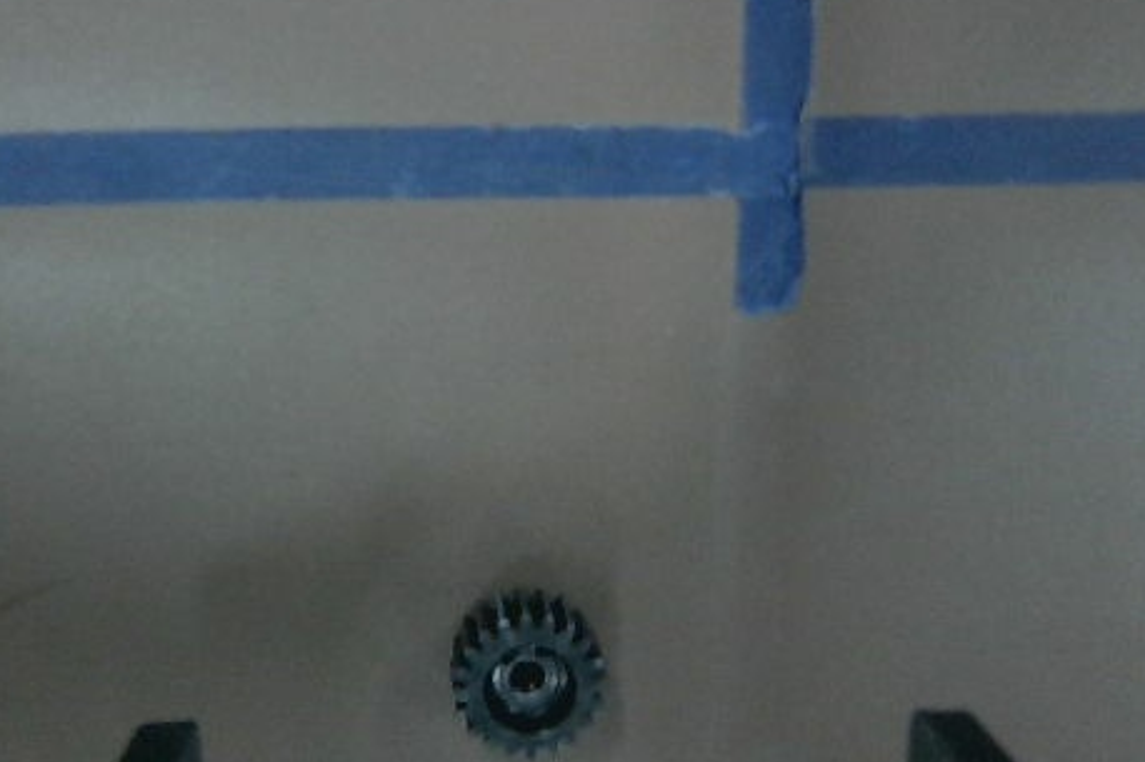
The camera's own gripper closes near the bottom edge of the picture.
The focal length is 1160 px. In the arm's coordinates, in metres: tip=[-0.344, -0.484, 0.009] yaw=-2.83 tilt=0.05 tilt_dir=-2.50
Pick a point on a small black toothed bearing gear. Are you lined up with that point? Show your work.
Small black toothed bearing gear: at (526, 660)
Where the gripper would land: (541, 722)
Error right in the image ≈ -0.002 m
Error up in the image ≈ 0.009 m
Image right, in the arm's axes = (cos(yaw), sin(yaw)) = (cos(-2.83), sin(-2.83)) = (-0.952, -0.307)
Image up, in the arm's axes = (-sin(yaw), cos(yaw)) = (0.307, -0.952)
Move = error right × image right + error up × image up = -0.002 × (-0.952, -0.307) + 0.009 × (0.307, -0.952) = (0.005, -0.008) m
Goal = tip + move = (-0.344, -0.484) + (0.005, -0.008) = (-0.339, -0.492) m
Distance to move = √(0.005² + (-0.008)²) = 0.009 m
Lined up (within 0.02 m)? 0.009 < 0.02, so yes
